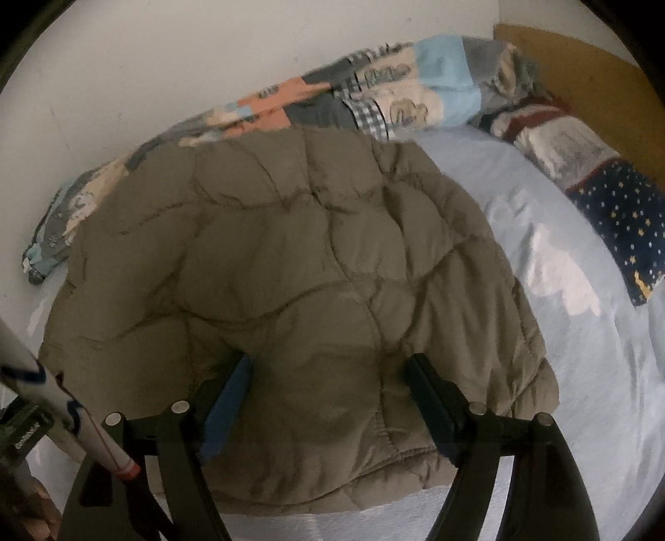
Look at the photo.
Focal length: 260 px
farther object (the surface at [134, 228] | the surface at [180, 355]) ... surface at [134, 228]
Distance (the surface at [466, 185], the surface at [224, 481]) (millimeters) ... 441
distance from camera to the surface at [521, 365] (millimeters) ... 107
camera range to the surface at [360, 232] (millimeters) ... 155
